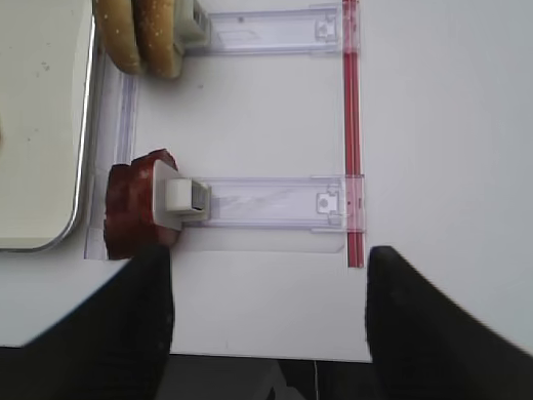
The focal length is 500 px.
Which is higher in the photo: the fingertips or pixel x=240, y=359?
the fingertips
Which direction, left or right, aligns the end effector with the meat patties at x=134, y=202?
left
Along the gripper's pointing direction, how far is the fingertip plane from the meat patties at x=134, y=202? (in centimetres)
16
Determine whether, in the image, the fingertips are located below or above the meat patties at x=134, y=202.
below
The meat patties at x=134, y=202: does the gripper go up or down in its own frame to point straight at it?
down
